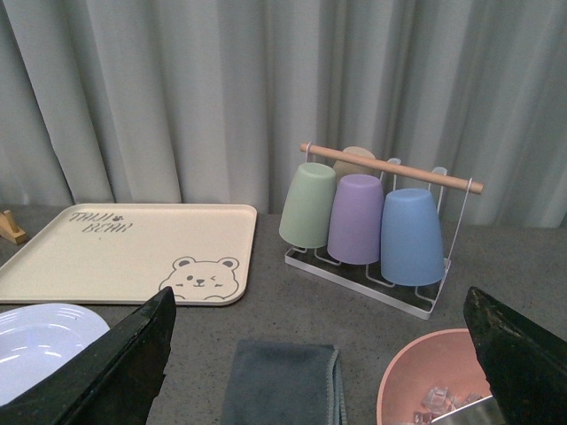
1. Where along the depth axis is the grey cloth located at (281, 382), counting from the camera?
Depth: 37.5 cm.
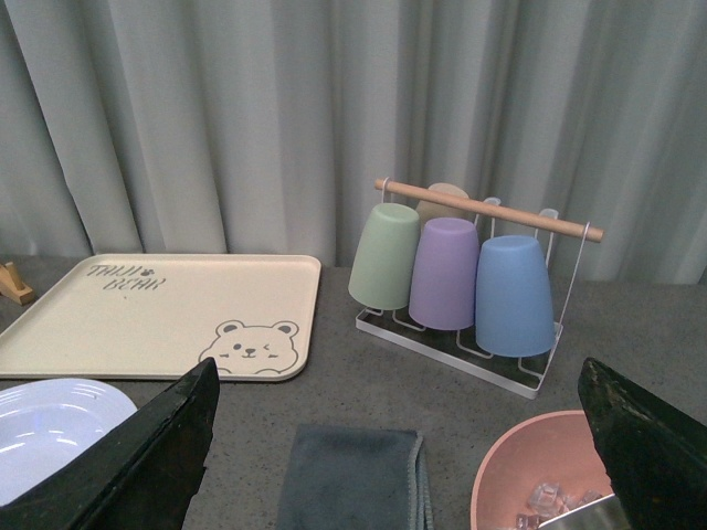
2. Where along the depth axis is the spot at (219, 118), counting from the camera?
Depth: 61.4 cm.
